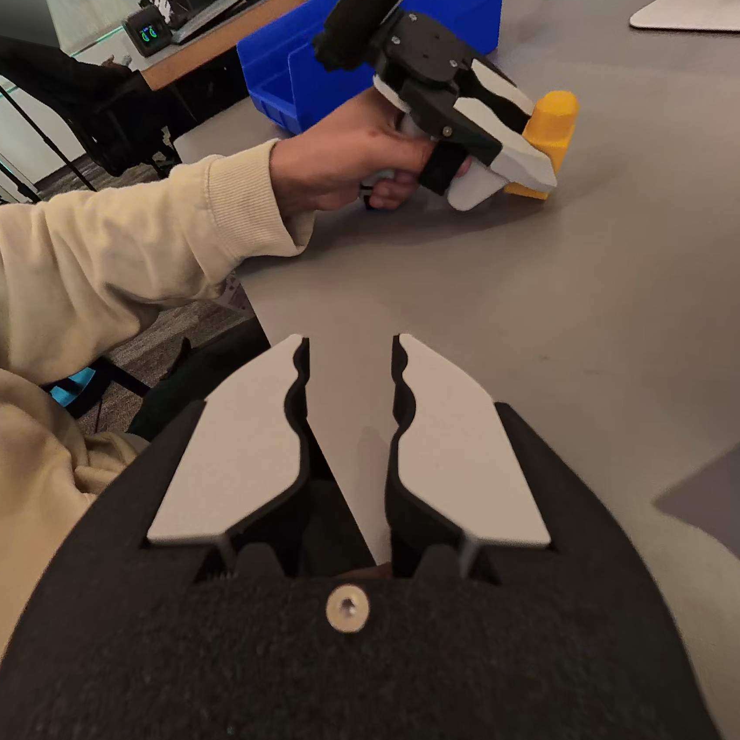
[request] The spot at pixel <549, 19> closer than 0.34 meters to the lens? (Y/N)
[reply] N.
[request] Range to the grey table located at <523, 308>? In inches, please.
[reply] 8.8 inches.
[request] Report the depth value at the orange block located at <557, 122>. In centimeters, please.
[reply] 22.7 centimeters.
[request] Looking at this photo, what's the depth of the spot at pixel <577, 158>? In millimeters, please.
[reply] 288 millimeters.
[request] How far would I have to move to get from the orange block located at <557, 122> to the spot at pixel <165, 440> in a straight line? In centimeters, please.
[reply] 28.2 centimeters.
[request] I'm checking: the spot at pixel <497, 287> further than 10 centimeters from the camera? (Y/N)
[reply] Y.
